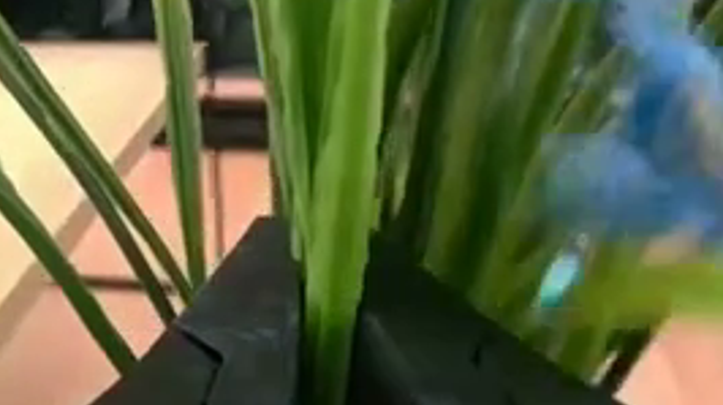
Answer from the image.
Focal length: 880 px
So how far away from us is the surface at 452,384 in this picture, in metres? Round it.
Approximately 0.07 m.
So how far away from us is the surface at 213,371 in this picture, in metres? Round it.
Approximately 0.07 m.
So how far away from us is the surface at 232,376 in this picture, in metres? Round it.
Approximately 0.07 m.
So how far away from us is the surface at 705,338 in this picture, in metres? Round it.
Approximately 0.49 m.
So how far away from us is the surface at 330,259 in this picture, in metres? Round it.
Approximately 0.09 m.
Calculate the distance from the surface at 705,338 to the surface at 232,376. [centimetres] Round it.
Roughly 46 cm in a straight line.
